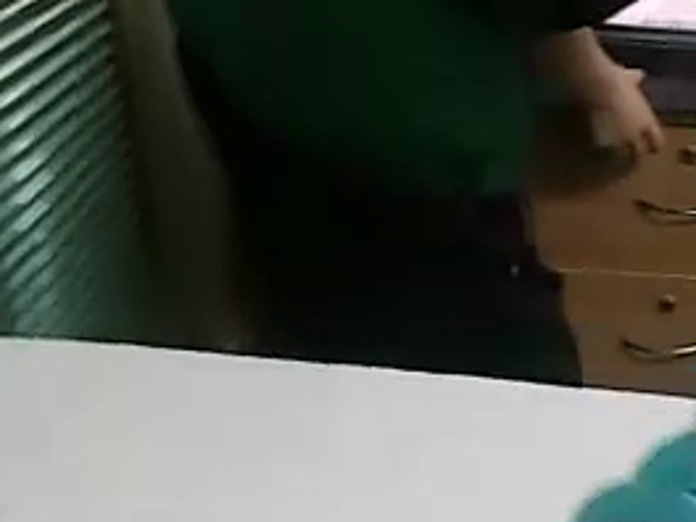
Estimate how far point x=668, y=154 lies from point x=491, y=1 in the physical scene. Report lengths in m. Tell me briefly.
From point x=491, y=1 to point x=668, y=154 it is 0.36 m.

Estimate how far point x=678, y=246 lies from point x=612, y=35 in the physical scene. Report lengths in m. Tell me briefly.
From point x=612, y=35 to point x=678, y=246 it is 0.24 m.

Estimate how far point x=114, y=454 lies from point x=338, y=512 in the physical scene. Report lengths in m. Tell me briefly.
From point x=338, y=512 to point x=114, y=454 it is 0.11 m.

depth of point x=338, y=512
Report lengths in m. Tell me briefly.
Point x=338, y=512 appears at a camera distance of 0.52 m.

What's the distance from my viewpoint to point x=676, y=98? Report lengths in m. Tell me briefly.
The z-distance from the camera to point x=676, y=98 is 1.15 m.

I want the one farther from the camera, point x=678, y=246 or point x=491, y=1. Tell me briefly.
Comparing how far point x=678, y=246 and point x=491, y=1 are from the camera, the farther is point x=678, y=246.

